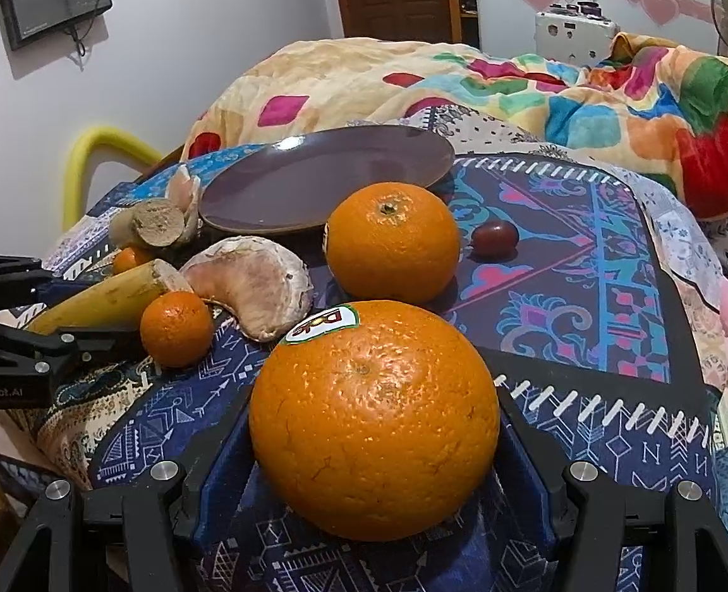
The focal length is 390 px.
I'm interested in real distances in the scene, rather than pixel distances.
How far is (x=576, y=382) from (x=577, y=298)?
0.05 metres

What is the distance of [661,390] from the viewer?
0.400 feet

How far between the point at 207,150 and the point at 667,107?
34.17 inches

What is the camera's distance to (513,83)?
1.979 feet

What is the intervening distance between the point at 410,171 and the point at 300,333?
211mm

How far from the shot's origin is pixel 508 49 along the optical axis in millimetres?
1600

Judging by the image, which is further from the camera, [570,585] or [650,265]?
[650,265]

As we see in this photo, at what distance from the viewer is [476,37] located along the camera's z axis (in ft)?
5.47

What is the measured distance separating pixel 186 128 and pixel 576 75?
58.17 inches

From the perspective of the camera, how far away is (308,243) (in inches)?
9.19

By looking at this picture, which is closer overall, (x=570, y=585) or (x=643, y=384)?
(x=570, y=585)

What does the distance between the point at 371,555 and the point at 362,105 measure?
60.8cm

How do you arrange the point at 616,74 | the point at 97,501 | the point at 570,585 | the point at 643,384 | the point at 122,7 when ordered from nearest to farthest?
1. the point at 570,585
2. the point at 97,501
3. the point at 643,384
4. the point at 616,74
5. the point at 122,7

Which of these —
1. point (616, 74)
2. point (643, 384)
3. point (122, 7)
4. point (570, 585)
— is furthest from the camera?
point (122, 7)

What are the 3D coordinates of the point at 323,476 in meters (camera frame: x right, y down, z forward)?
(-0.008, 0.037, 0.074)

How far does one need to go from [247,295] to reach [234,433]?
10.6 cm

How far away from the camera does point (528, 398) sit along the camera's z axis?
0.14 m

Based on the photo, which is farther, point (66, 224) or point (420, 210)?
point (66, 224)

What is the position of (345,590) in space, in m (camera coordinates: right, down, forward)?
(-0.006, 0.088, 0.093)

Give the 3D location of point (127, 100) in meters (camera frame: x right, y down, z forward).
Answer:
(-0.884, -0.727, 1.132)

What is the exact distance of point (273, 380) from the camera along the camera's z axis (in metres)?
0.09

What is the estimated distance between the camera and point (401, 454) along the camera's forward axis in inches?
2.86

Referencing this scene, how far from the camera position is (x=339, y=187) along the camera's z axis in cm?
27.8
